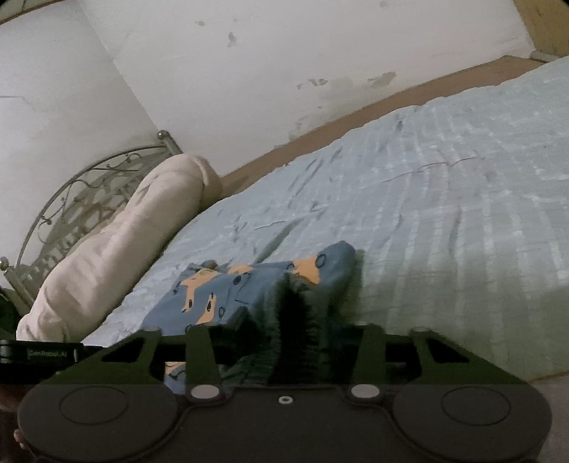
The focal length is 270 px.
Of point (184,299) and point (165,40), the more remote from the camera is point (165,40).
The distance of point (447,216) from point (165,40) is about 194.5 cm.
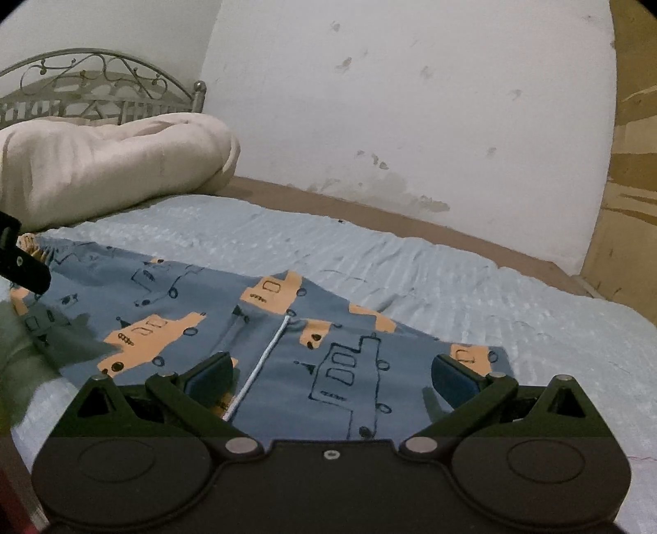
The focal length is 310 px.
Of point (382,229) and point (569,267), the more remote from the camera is point (569,267).
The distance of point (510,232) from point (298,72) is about 133.8 cm.
